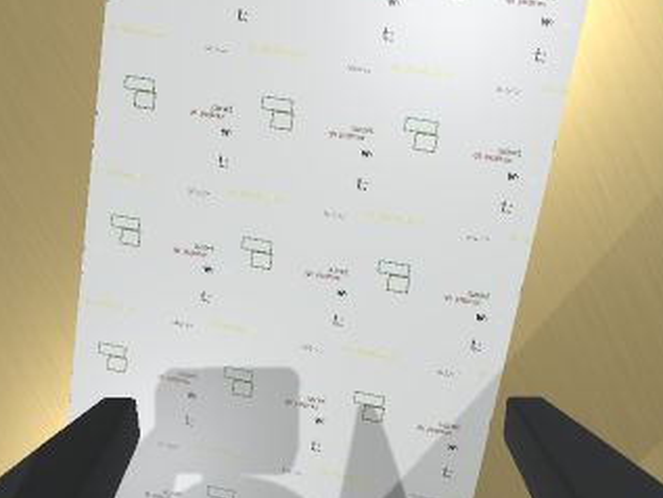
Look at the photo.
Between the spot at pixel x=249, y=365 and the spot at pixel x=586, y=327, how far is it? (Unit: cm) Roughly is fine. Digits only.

16

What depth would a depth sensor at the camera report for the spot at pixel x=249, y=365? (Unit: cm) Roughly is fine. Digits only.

29

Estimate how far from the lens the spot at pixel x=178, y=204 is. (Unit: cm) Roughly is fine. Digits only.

29

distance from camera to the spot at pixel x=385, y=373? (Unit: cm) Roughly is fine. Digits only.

29

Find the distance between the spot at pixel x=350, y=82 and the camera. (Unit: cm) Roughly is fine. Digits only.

27

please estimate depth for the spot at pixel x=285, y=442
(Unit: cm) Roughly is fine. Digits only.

30

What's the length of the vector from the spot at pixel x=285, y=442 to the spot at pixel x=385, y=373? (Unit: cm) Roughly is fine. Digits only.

6

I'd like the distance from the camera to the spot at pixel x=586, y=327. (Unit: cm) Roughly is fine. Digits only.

28

